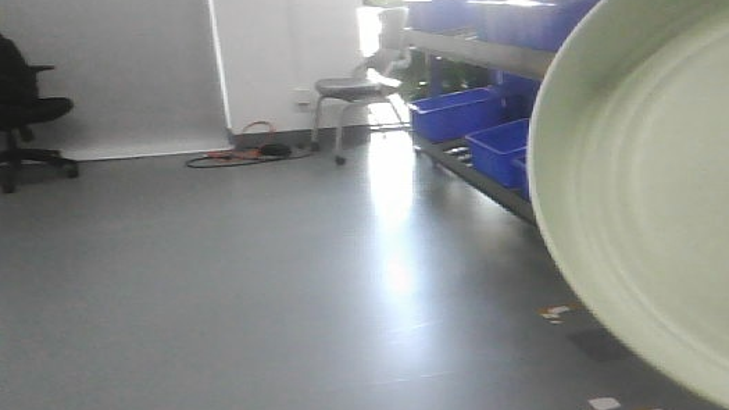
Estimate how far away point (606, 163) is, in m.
0.269
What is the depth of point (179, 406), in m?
1.767
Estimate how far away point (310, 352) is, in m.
2.010
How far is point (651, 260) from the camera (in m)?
0.242
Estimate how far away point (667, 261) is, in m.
0.241
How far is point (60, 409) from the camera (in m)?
1.738
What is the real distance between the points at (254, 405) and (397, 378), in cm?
38.6
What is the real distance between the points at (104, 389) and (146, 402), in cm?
17.3
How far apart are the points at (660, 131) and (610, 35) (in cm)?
5.1
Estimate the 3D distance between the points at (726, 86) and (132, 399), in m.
1.787
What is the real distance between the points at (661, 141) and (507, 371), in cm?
164.9
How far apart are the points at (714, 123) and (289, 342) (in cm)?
187.5
